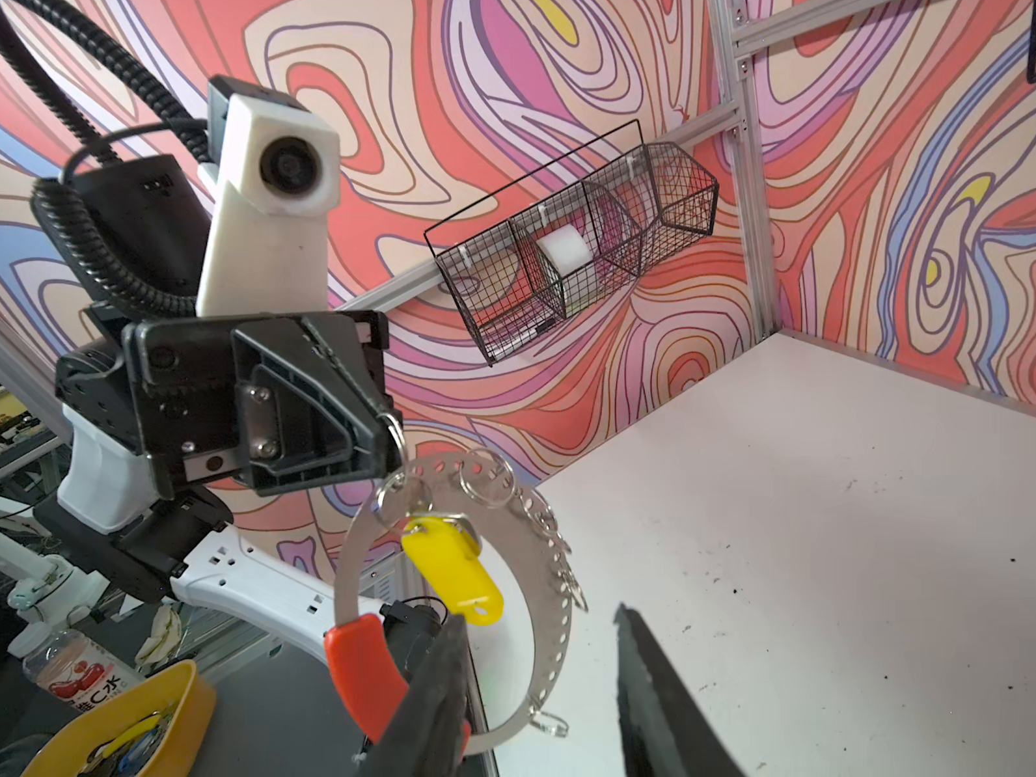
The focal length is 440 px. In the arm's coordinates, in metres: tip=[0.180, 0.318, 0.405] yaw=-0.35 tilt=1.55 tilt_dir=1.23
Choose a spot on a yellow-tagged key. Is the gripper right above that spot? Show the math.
Yellow-tagged key: pixel (441, 547)
Going straight down, the gripper lands: below the picture
Error right in the picture ≈ -0.034 m
Error up in the picture ≈ 0.043 m
Picture right, in the arm's axes = (cos(yaw), sin(yaw)) = (cos(-0.35), sin(-0.35)) = (0.939, -0.343)
Picture up, in the arm's axes = (-sin(yaw), cos(yaw)) = (0.343, 0.939)
Move = error right × picture right + error up × picture up = -0.034 × (0.939, -0.343) + 0.043 × (0.343, 0.939) = (-0.017, 0.052) m
New position = tip + move = (0.180, 0.318) + (-0.017, 0.052) = (0.163, 0.370) m
Length of the move = √((-0.017)² + 0.052²) = 0.055 m
Lined up (within 0.02 m)? 0.055 ≥ 0.02, so no
